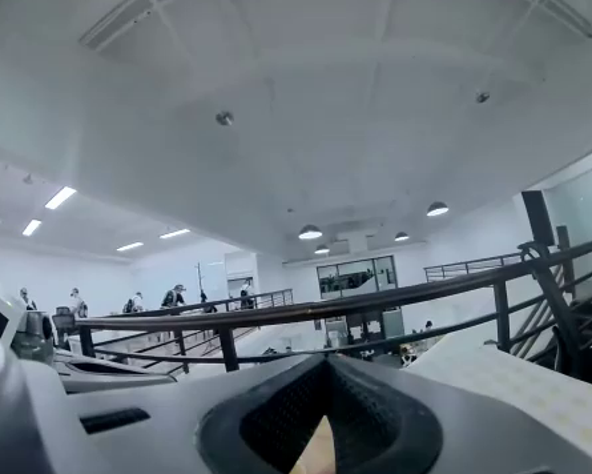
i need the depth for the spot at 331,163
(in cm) 352.7 cm
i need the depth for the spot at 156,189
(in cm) 235.8 cm
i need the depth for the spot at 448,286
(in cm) 71.6 cm
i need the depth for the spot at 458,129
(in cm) 254.2 cm
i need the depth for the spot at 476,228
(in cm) 330.5 cm
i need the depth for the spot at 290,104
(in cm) 241.2 cm
